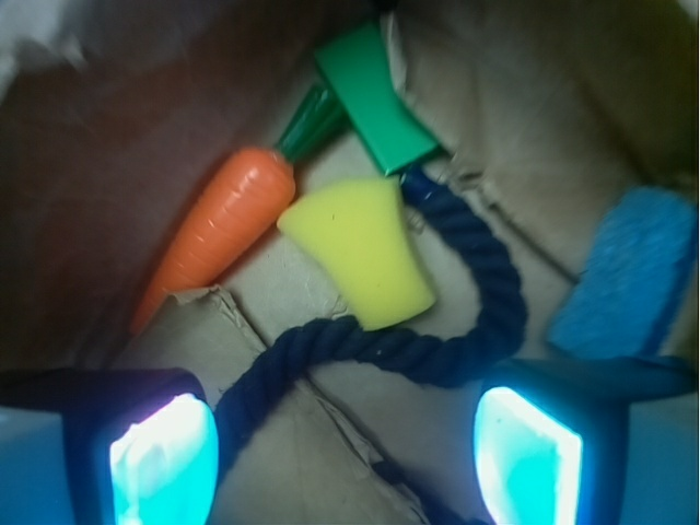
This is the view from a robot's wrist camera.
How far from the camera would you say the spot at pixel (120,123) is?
Approx. 116 mm.
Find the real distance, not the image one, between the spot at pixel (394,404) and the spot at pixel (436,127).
Approx. 107 mm.
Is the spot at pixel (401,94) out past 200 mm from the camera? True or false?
False.
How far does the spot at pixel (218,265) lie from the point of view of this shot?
Approx. 146 mm.
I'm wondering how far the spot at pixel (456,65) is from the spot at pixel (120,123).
Approx. 131 mm.
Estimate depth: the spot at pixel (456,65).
Approx. 146 mm.
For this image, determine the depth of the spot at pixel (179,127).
Approx. 135 mm.
